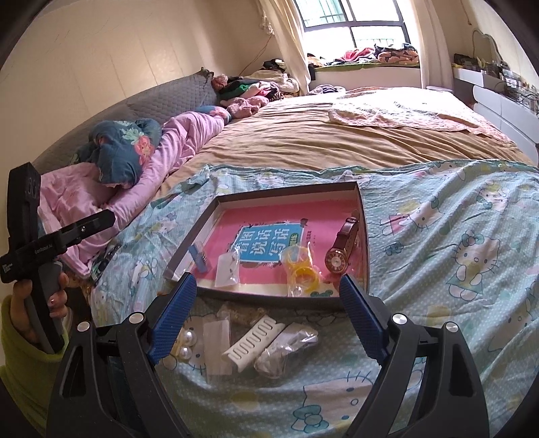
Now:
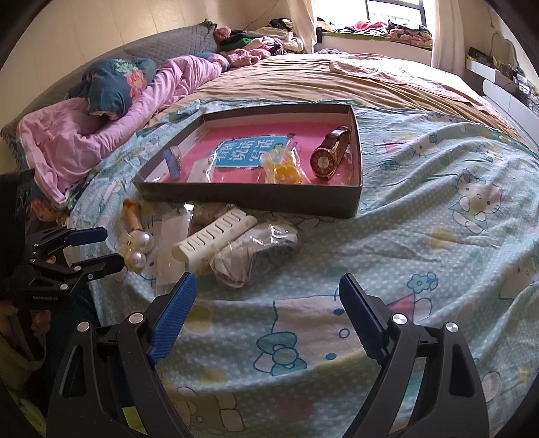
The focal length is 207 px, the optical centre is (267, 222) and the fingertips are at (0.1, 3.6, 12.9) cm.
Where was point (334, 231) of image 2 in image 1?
[347, 325]
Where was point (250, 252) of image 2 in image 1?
[283, 355]
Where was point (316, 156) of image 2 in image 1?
[329, 256]
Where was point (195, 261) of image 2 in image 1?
[242, 366]
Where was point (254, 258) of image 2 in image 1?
[286, 358]
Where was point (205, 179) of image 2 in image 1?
[234, 280]
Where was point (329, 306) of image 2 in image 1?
[343, 386]
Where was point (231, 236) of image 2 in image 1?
[267, 342]
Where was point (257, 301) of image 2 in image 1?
[291, 387]
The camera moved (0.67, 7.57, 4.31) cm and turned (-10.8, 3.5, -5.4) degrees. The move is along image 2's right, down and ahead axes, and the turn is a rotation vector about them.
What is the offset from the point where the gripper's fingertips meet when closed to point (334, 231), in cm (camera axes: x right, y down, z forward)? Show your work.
Match in image 1: (347, 325)
Lens distortion: too large to triangulate
Estimated depth ≈ 18.1 cm
Right of the camera ≈ 6.1 cm
Down from the camera ≈ 0.8 cm
Offset = (right, down, depth) − fingertips = (6.1, 0.8, 18.1) − (0.1, 3.6, 12.9) = (6.0, -2.8, 5.2) cm
Would the fingertips close on that exact spot? no
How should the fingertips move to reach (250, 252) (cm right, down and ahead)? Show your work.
Match in image 1: (283, 355)
Lens distortion: too large to triangulate
Estimated depth ≈ 15.5 cm
Right of the camera = (x − centre x) × depth ÷ focal length = (250 − 267) × 15.5 ÷ 207 = -1.3 cm
Down from the camera = (y − centre y) × depth ÷ focal length = (252 − 222) × 15.5 ÷ 207 = 2.2 cm
Offset = (right, down, depth) − fingertips = (-1.3, 2.2, 15.5) − (0.1, 3.6, 12.9) = (-1.4, -1.4, 2.6) cm
Would the fingertips close on that exact spot? no
